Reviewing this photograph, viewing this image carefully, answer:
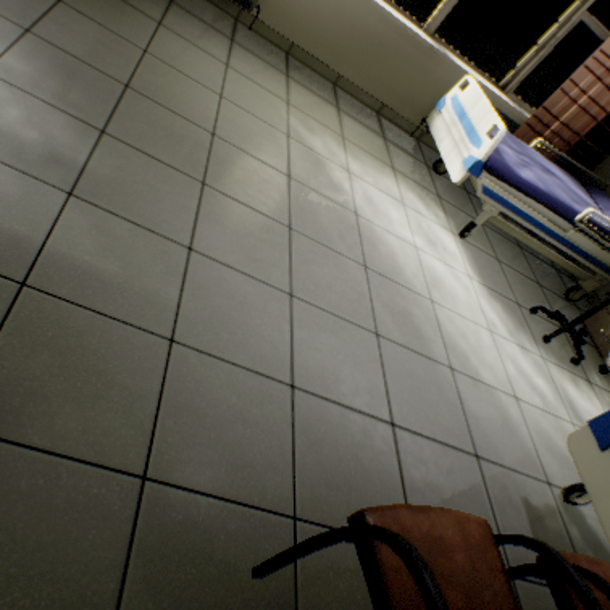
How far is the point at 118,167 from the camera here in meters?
2.18

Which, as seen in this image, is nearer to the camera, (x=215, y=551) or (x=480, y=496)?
(x=215, y=551)

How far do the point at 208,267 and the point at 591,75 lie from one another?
164 inches

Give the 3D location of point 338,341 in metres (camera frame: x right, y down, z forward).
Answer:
(0.14, 0.16, 2.33)

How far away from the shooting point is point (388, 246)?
323cm

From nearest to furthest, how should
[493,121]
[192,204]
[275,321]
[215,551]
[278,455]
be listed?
[215,551], [278,455], [275,321], [192,204], [493,121]

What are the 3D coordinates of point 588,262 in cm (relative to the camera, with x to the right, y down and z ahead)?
(224, -35, 422)

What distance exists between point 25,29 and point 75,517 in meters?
2.31

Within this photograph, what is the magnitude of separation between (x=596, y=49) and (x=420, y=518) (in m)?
4.93

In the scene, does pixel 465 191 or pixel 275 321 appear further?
pixel 465 191

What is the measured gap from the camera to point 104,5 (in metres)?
3.02

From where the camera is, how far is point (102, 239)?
1871 millimetres

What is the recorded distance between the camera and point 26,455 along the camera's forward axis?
128 centimetres

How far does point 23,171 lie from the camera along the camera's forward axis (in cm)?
184

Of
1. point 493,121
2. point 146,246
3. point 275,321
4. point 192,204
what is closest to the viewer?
point 146,246

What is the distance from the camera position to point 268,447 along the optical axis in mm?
1741

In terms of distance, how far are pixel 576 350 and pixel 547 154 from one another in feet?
7.36

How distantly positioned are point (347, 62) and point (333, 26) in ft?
1.06

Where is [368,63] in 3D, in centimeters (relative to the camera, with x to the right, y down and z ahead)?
(55, -213, 453)

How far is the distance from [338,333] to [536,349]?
6.06ft

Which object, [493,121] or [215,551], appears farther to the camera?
[493,121]

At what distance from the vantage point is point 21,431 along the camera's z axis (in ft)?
4.29

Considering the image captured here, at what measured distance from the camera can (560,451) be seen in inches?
114
